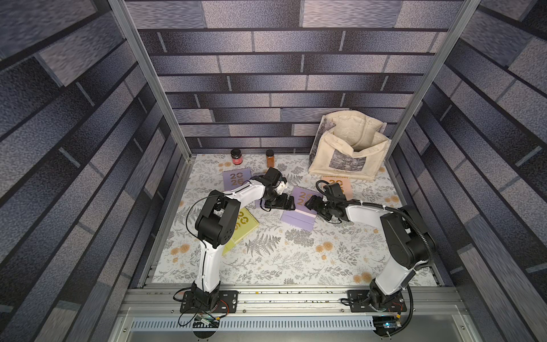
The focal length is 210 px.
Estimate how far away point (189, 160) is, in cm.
124.2
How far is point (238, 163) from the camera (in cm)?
116.6
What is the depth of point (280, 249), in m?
0.880
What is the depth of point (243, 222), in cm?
94.6
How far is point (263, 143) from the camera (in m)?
1.220
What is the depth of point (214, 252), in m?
0.571
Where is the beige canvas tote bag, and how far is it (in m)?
(354, 144), 1.122 m
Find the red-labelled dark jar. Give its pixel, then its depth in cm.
(236, 156), 113.0 cm
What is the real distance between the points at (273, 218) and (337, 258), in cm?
32.6
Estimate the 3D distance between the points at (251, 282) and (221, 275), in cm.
12.5
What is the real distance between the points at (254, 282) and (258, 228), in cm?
22.4
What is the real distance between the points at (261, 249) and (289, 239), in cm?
12.7
